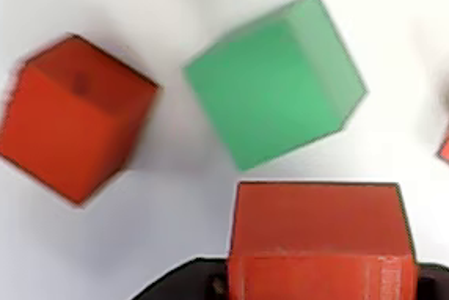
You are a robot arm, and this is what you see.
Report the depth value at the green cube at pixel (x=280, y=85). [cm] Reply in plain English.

Along the camera's viewing axis, the green cube at pixel (x=280, y=85) is 15 cm out.

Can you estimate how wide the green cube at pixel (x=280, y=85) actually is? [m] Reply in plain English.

From the image, the width of the green cube at pixel (x=280, y=85) is estimated at 0.03 m.

